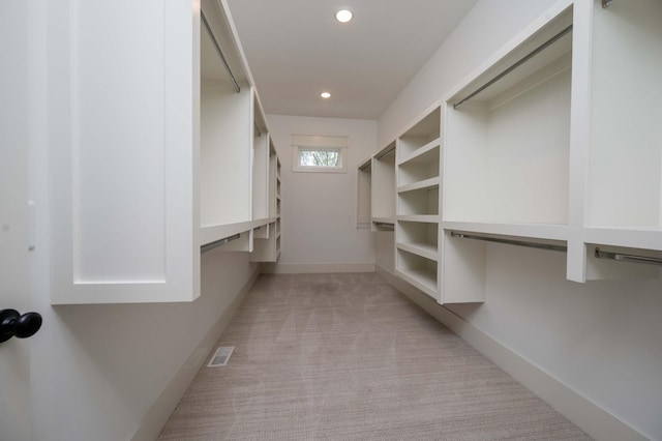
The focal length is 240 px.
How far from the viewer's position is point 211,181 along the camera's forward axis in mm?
1299

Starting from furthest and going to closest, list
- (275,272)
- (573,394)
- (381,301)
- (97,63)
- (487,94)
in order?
(275,272), (381,301), (487,94), (573,394), (97,63)

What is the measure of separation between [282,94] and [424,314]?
3.12m

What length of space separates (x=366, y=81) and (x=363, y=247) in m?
2.45

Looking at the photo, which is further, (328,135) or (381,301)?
(328,135)

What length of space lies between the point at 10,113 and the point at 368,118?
401cm

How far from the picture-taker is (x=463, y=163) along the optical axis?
1.55 meters

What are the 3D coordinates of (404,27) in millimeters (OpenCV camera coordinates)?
(617, -1609, 2037)

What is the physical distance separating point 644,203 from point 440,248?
87 centimetres

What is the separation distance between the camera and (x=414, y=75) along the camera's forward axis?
2717mm

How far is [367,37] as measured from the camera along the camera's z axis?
7.10 feet

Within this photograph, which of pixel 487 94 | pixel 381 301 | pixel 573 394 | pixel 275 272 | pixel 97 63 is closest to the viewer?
pixel 97 63

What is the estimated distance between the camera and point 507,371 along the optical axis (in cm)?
147

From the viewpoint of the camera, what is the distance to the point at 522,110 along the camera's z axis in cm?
139

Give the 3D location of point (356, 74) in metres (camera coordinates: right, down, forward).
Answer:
(0.28, -1.63, 2.72)

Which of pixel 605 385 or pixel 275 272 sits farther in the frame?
pixel 275 272

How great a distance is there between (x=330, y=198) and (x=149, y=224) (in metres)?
3.48

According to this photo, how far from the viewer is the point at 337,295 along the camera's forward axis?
2910 mm

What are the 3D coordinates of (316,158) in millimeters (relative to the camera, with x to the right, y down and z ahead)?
(-253, -1037, 4113)

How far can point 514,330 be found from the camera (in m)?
1.46

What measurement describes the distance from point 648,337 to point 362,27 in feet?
8.28

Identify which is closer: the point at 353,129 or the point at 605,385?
the point at 605,385

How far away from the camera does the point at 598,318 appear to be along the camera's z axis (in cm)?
106
